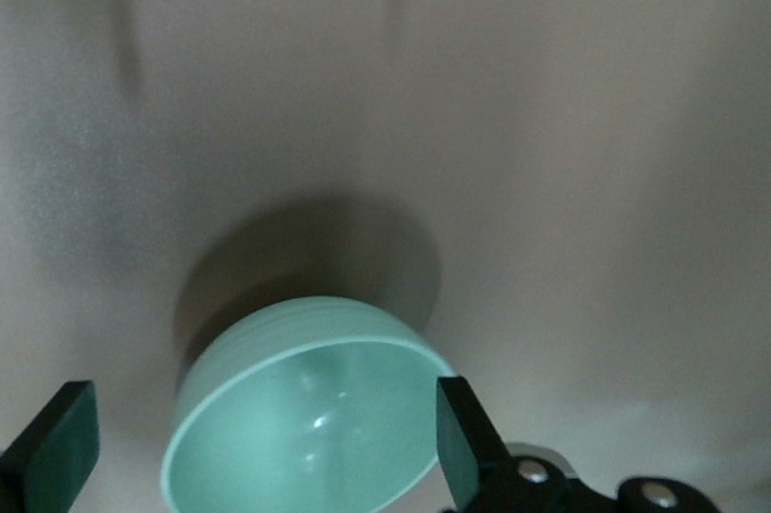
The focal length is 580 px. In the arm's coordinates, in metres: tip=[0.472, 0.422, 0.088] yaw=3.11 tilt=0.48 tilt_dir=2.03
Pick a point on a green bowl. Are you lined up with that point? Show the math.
Green bowl: at (306, 412)
Spot straight below the gripper: (226, 212)
Gap right in the picture ≈ 0.029 m
Gap up in the picture ≈ -0.117 m
Picture right, in the arm's axes = (cos(yaw), sin(yaw)) = (cos(3.11), sin(3.11)) = (-1.000, 0.032)
Picture up, in the arm's axes = (-sin(yaw), cos(yaw)) = (-0.032, -1.000)
Move = gap right × picture right + gap up × picture up = 0.029 × (-1.000, 0.032) + (-0.117) × (-0.032, -1.000) = (-0.025, 0.118) m
New position = tip + move = (0.472, 0.422) + (-0.025, 0.118) = (0.447, 0.540) m
Length of the move = √((-0.025)² + 0.118²) = 0.121 m
Lined up (within 0.02 m)? 0.121 ≥ 0.02, so no
